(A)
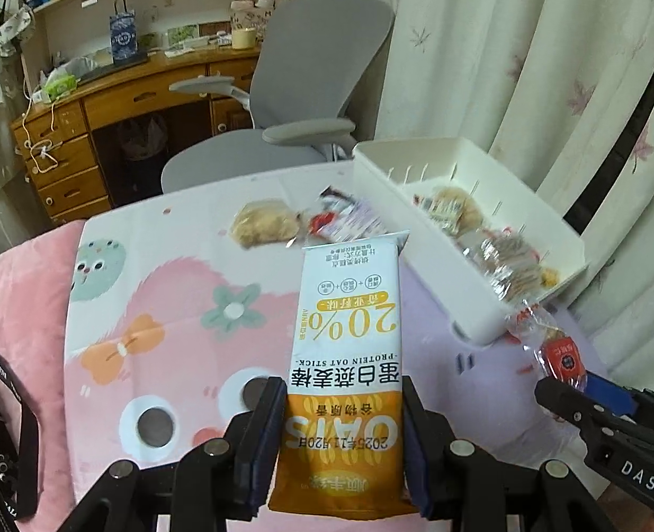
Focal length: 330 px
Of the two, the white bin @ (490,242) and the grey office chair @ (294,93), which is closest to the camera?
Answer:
the white bin
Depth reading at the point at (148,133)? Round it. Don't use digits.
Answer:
one hundred thirty-three centimetres
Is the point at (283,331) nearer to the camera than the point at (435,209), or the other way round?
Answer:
the point at (283,331)
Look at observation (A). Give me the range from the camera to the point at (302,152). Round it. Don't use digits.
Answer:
ninety-eight centimetres
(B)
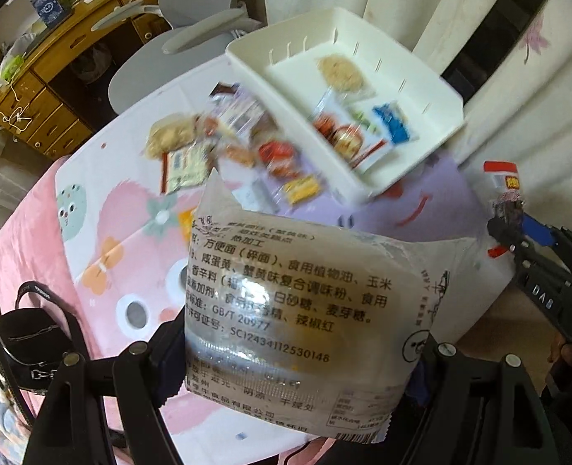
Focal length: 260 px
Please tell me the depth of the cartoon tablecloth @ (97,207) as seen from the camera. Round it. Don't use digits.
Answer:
thirty-five centimetres
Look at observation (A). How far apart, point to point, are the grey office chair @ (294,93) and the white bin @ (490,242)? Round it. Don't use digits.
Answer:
seventy-five centimetres
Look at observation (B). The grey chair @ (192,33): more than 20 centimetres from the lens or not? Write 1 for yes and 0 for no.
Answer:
1
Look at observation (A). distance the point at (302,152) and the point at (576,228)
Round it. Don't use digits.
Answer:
seventy-nine centimetres
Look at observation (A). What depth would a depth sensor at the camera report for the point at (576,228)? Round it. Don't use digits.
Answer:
thirty-eight centimetres
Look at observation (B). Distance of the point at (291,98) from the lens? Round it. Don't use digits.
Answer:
thirty-eight centimetres
